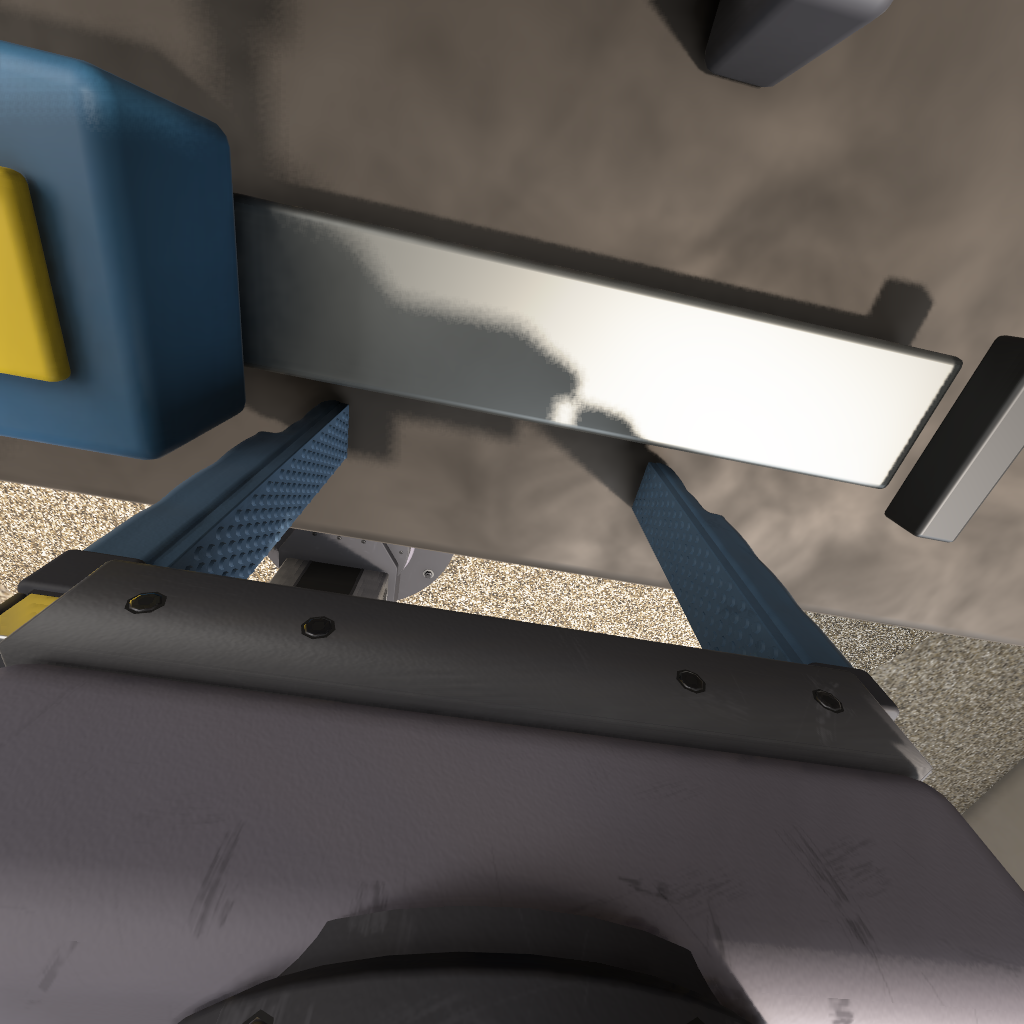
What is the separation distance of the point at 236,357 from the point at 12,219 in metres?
0.059

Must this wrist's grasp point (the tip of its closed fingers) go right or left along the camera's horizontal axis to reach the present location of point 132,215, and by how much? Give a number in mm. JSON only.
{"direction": "left", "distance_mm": 73}

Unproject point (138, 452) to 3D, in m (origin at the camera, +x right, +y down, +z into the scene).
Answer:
(-0.093, -0.015, 0.118)

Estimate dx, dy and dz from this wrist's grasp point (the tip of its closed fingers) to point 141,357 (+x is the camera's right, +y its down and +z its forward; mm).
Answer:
(-80, -13, -98)

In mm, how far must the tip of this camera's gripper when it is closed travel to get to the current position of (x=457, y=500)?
28

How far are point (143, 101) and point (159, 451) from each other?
2.91 inches

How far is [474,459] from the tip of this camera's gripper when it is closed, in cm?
1.1

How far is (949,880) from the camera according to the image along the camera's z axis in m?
0.055

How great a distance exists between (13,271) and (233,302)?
0.052 meters

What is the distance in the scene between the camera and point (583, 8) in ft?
0.461

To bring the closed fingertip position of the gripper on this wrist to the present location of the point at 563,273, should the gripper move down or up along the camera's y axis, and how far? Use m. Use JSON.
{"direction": "up", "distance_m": 0.050}

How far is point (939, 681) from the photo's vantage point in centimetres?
140.1

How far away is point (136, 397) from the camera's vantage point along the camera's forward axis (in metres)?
0.112

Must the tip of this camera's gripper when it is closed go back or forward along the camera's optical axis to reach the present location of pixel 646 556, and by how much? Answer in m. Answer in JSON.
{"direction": "forward", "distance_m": 0.025}

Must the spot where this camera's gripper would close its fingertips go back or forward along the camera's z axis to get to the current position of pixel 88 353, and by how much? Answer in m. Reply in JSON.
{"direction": "back", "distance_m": 0.100}

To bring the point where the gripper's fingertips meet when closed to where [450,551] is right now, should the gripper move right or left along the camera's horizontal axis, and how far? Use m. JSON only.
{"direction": "left", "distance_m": 0.024}

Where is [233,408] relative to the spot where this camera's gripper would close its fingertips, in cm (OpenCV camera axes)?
(-8.3, -1.0, -5.6)

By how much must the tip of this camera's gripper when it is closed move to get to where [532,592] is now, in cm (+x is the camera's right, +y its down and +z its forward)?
(5.9, 23.3, 102.9)

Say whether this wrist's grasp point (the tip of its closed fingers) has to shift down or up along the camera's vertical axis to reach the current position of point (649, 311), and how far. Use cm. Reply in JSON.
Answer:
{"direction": "up", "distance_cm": 4.0}

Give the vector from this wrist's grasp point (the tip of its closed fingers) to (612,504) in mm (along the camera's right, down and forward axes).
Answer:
(52, 20, 11)
